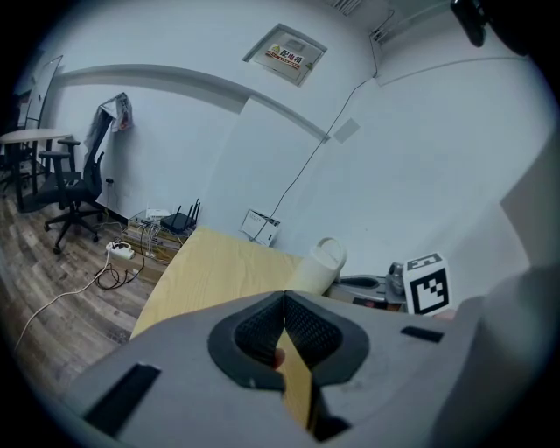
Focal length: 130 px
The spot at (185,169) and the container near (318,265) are 1139 mm apart.
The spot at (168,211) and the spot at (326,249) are 1269 mm apart.
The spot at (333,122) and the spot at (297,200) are 669 mm apart.
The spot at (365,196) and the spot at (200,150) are 1117 mm apart.
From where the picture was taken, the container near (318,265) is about 174 mm away.
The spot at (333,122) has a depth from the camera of 802 mm.
